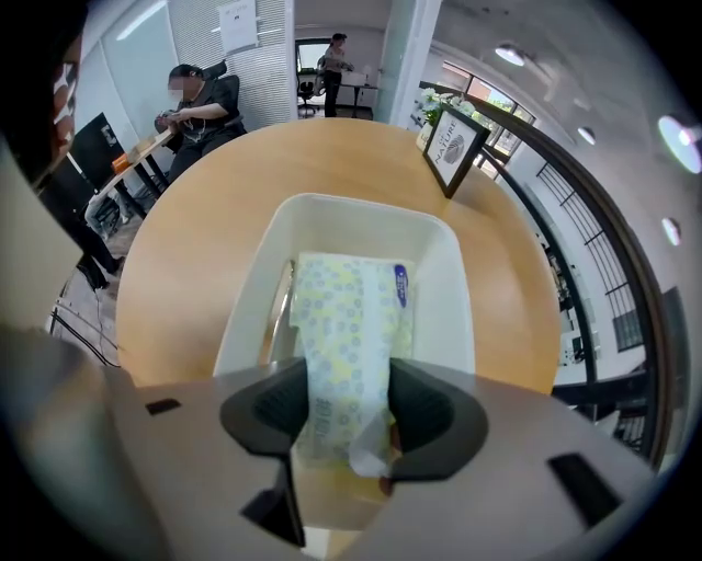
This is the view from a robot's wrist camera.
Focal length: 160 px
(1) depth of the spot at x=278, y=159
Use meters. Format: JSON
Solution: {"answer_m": 0.292}
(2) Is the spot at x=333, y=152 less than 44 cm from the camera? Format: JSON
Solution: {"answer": true}
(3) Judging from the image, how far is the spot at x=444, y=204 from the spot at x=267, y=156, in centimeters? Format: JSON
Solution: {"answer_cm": 39.0}
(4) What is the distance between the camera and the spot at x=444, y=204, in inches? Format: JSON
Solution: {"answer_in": 10.5}
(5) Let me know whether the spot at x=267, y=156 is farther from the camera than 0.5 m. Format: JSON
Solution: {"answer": false}
